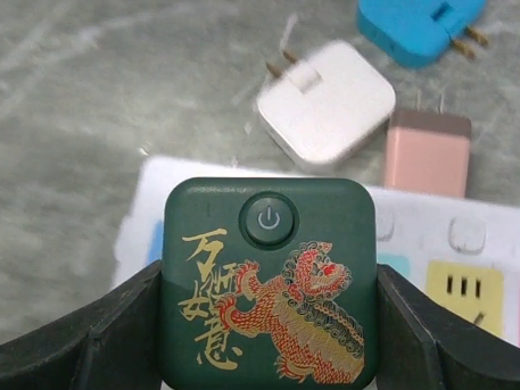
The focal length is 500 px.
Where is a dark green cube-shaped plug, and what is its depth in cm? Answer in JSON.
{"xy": [266, 310], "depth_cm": 12.4}
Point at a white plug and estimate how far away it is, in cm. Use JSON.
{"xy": [327, 104], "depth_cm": 26.2}
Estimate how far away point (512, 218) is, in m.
0.230
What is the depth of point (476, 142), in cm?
27.2
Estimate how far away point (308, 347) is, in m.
0.122
